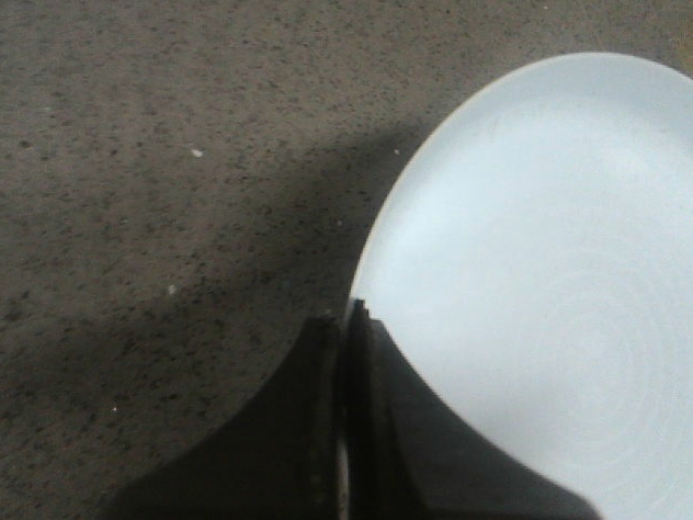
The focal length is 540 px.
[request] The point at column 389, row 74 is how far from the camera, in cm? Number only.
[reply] 27.9
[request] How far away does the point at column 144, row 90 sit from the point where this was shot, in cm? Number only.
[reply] 22.8
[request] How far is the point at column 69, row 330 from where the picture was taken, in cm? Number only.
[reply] 19.5
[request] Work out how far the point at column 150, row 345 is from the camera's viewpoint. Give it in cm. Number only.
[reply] 20.3
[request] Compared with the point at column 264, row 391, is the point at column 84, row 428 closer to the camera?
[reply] no
